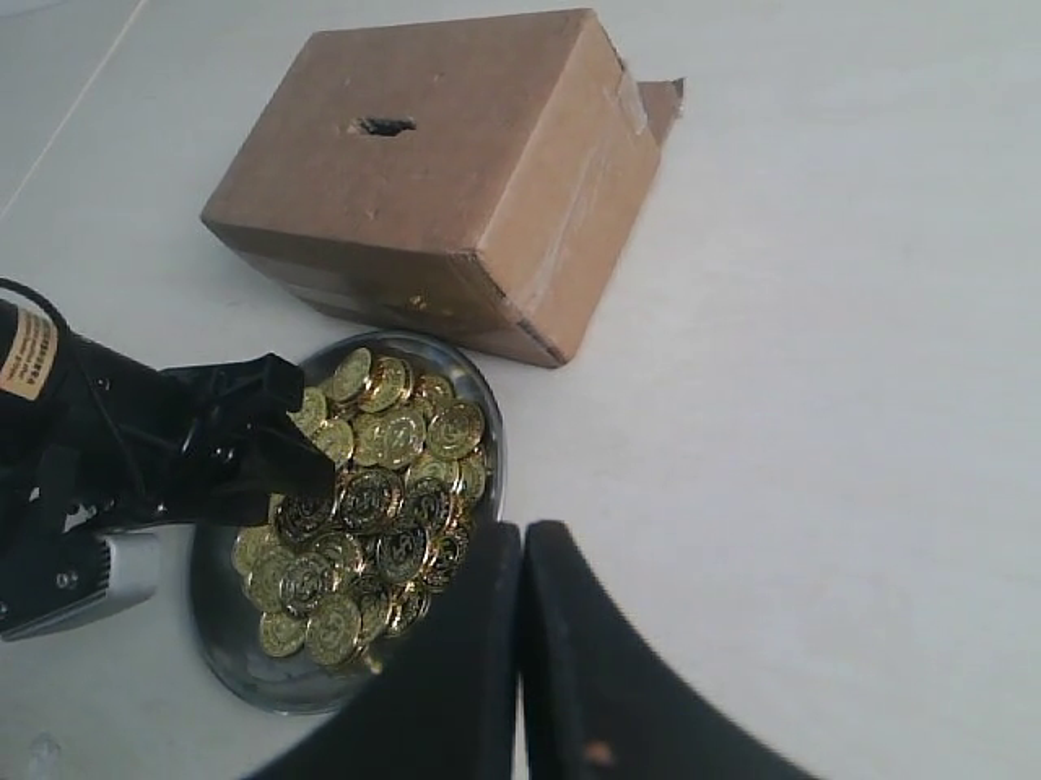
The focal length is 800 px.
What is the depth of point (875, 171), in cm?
38.2
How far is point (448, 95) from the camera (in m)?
0.384
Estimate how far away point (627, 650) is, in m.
0.082
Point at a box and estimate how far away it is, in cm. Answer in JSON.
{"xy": [439, 177], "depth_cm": 35.8}
